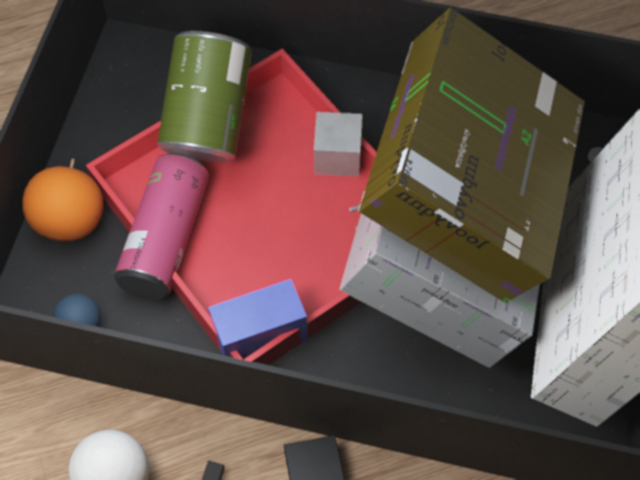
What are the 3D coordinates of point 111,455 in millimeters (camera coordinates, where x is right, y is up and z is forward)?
(-171, -176, 1003)

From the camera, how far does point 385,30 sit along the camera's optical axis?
1.205 metres

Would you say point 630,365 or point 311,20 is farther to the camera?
point 311,20

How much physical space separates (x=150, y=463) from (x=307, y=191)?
304 mm

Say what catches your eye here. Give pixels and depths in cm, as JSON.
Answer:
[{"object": "block", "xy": [337, 144], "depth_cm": 116.7}]

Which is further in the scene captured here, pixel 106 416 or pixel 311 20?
pixel 311 20

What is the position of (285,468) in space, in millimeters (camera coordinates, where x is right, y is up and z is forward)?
(-30, -199, 1065)

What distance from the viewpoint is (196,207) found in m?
1.149

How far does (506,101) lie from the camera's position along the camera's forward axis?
1.035 m

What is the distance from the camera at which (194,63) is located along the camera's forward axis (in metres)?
1.120

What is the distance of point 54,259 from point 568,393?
0.496 metres

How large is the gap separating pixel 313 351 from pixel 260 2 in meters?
0.355

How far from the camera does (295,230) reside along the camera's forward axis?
117.2 centimetres

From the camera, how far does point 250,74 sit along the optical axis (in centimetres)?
122.5

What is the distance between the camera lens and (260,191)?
3.914ft

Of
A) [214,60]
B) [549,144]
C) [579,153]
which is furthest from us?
[579,153]

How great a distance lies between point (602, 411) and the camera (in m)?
0.995

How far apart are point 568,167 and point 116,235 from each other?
1.413ft
